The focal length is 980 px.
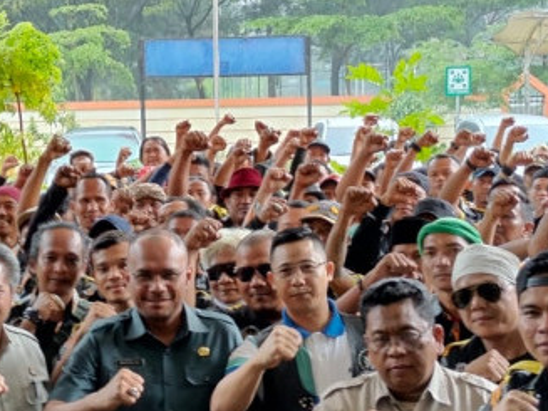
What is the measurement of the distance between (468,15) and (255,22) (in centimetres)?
418

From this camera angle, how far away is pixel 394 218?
4352 mm

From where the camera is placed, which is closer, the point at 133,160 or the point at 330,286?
the point at 330,286

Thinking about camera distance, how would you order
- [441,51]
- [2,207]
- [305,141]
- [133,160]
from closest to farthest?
[2,207] → [305,141] → [133,160] → [441,51]

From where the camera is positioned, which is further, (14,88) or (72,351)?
(14,88)

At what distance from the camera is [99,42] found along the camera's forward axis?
19.3 meters

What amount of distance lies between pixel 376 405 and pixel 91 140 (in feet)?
45.8

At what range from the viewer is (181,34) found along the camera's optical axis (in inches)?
801

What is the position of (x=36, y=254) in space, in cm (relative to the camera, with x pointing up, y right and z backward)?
(-19, -91, -371)

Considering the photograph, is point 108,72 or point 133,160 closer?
point 133,160

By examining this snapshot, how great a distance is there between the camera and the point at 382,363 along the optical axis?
7.96ft

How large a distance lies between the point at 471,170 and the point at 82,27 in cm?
1614

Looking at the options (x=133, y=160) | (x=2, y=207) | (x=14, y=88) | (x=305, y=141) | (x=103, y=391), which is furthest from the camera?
(x=133, y=160)

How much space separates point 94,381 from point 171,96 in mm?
18403

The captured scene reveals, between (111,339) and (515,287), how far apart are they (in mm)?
1104

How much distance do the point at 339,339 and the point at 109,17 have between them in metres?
18.1

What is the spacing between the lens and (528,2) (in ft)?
62.7

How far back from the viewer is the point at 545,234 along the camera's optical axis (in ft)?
10.6

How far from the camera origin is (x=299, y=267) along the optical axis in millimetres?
2799

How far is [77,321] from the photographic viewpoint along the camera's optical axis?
3.27 m

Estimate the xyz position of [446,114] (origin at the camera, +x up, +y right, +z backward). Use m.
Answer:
(1.78, 3.37, -19.57)

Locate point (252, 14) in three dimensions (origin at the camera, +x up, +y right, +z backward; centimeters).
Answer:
(387, -45, -1989)

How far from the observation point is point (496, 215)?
3.97 metres
